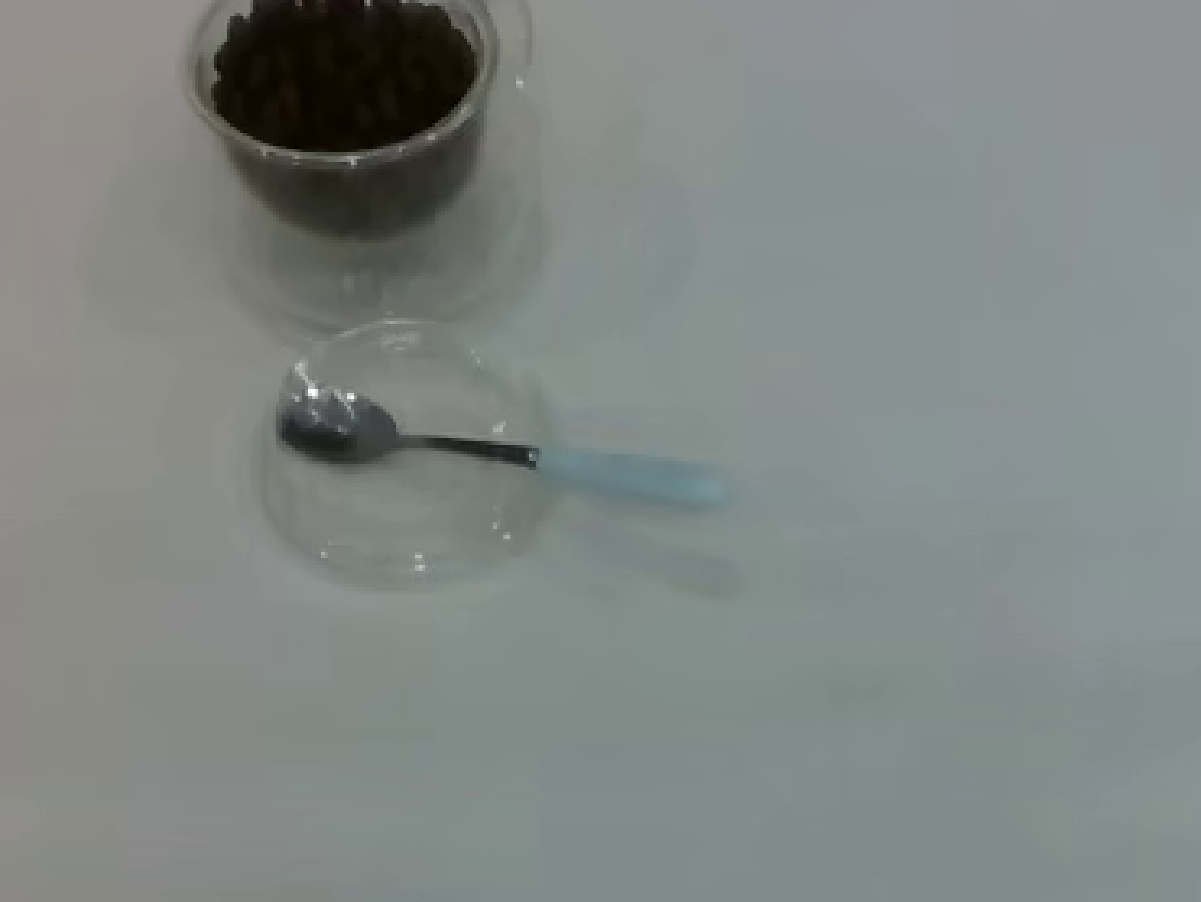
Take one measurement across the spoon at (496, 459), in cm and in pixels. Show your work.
True size: about 12.7 cm
Opposite edges: (279, 410), (706, 508)
Apparent size = sqrt((706 - 279)^2 + (508 - 410)^2) = 438 px
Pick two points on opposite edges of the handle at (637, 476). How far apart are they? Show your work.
True size: about 5.6 cm
Opposite edges: (536, 460), (725, 491)
Apparent size = sqrt((725 - 536)^2 + (491 - 460)^2) = 192 px
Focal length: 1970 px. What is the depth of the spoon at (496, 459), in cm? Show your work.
Distance = focal length * true size / apparent size = 1970 * 12.7 / 438 = 57.1 cm
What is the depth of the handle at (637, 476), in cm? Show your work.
Distance = focal length * true size / apparent size = 1970 * 5.6 / 192 = 57.5 cm
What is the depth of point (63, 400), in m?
0.58
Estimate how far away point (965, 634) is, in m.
0.55
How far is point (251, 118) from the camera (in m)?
0.55
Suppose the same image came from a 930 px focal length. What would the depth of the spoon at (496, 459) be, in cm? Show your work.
Distance = focal length * true size / apparent size = 930 * 12.7 / 438 = 27.0 cm
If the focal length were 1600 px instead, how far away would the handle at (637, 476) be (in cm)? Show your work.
Distance = focal length * true size / apparent size = 1600 * 5.6 / 192 = 46.7 cm
